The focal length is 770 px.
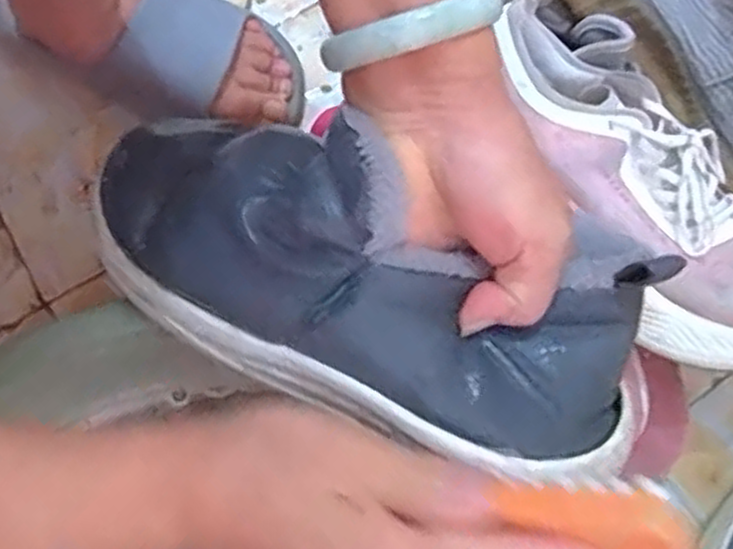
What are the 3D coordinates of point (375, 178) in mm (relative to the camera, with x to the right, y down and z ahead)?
(3, -37, 294)

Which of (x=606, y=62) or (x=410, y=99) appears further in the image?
(x=606, y=62)

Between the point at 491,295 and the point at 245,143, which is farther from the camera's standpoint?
the point at 245,143

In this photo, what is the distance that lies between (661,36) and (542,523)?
0.343 m

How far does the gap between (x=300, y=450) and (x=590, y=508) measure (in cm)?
10.5

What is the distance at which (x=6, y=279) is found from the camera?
55.7 centimetres

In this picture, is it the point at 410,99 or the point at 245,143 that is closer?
the point at 410,99

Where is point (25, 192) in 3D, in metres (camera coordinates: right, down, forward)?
(-0.256, -0.062, 0.565)

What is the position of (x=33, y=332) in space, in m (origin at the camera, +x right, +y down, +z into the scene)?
(-0.237, 0.039, 0.550)

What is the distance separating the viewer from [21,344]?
548mm

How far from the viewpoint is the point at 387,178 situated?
0.294 meters

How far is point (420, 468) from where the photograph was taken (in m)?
0.304

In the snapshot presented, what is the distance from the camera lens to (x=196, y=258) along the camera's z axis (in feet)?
1.098

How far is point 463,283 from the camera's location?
31.9cm

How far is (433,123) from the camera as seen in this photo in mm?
297

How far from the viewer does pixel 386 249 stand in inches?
12.03

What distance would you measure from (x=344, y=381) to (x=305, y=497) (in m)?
0.052

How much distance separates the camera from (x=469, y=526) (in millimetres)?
292

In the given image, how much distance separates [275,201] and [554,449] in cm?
14.7

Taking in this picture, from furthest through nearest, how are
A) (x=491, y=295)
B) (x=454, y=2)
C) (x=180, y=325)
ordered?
(x=180, y=325)
(x=491, y=295)
(x=454, y=2)

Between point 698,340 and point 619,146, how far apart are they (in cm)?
11.4

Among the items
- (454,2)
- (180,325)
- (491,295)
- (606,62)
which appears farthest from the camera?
(606,62)
